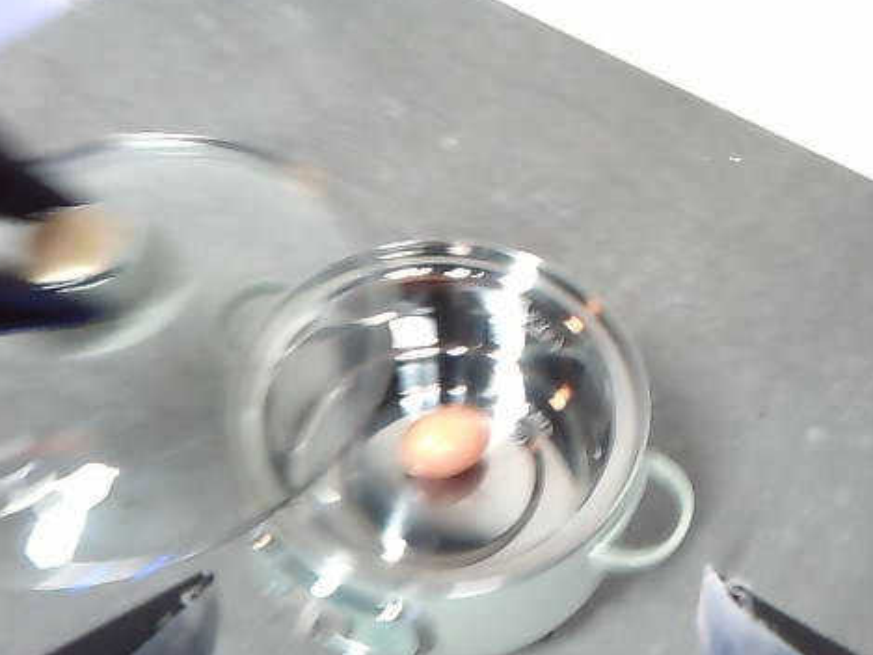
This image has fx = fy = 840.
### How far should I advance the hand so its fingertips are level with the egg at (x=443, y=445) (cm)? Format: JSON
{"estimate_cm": 36.7}

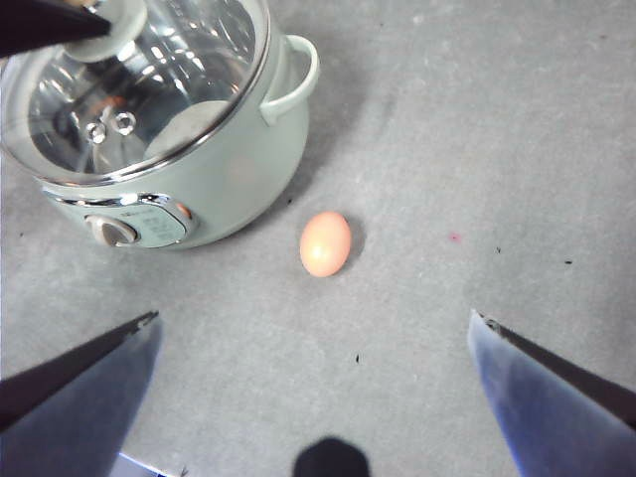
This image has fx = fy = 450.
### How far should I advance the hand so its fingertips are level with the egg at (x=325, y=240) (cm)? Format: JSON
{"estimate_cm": 22.8}

